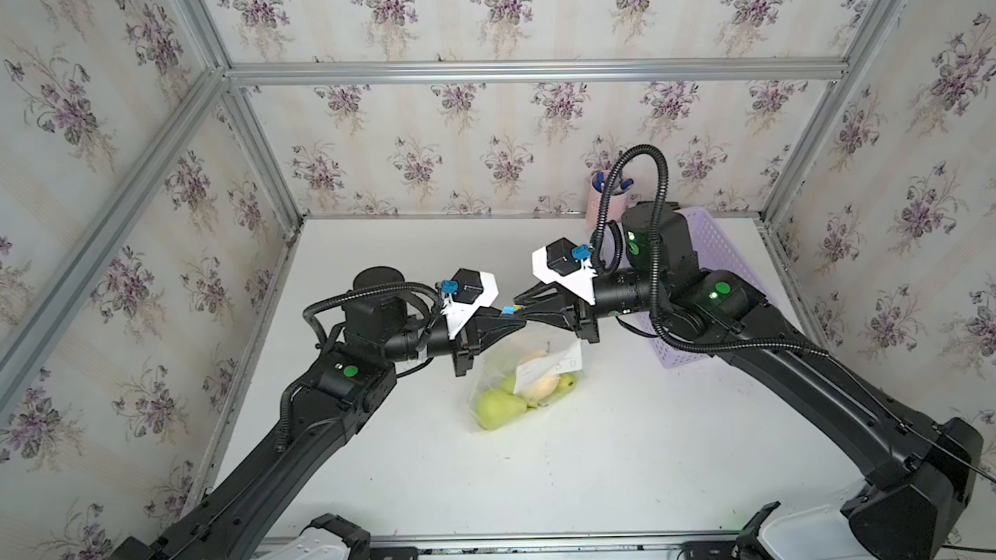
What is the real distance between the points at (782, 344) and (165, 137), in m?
0.916
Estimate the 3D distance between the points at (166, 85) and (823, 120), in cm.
123.7
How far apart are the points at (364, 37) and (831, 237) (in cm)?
103.4
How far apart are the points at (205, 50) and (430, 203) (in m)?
0.537
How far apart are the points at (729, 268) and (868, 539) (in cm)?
68.2
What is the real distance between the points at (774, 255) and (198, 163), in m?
1.237
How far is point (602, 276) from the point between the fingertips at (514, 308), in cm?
12.8
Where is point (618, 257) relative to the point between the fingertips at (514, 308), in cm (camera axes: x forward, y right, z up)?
-4.2, 12.5, 6.5
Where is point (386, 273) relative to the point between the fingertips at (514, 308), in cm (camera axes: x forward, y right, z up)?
-6.7, -14.7, 4.6
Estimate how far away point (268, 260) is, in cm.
115.6
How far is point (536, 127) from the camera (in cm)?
110.2
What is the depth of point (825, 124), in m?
1.048
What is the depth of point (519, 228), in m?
1.243
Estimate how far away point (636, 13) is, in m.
0.919
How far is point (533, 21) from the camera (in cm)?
93.0
